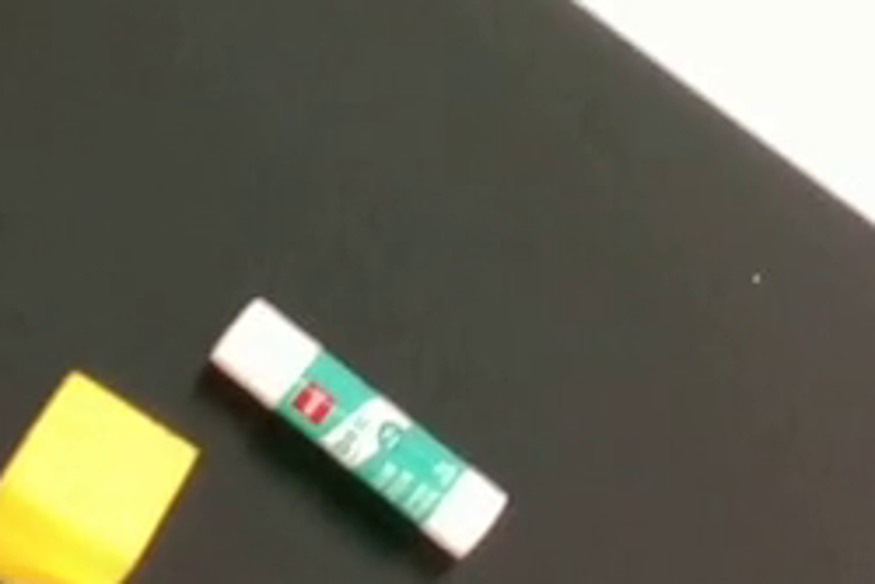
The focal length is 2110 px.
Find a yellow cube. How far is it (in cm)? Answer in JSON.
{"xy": [89, 487], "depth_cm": 47.0}
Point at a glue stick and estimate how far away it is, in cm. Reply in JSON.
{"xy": [267, 354], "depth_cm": 54.4}
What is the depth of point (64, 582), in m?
0.476
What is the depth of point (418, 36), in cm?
67.2
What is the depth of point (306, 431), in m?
0.550
